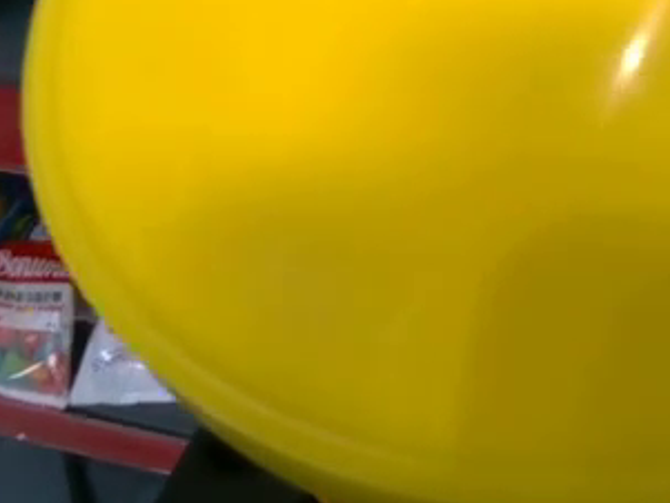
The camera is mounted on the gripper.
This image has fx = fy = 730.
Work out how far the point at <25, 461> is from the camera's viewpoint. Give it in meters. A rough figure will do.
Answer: The camera is 1.15 meters from the point at <25, 461>.
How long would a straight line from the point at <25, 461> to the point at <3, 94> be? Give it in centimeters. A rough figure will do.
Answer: My estimate is 94 centimeters.
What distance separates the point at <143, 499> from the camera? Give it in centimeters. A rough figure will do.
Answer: 110 centimeters or so.
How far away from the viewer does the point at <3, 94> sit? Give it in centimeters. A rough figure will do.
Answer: 36 centimeters.
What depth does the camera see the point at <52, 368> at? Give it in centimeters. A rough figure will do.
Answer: I'd say 74 centimeters.
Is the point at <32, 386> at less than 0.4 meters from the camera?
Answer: no
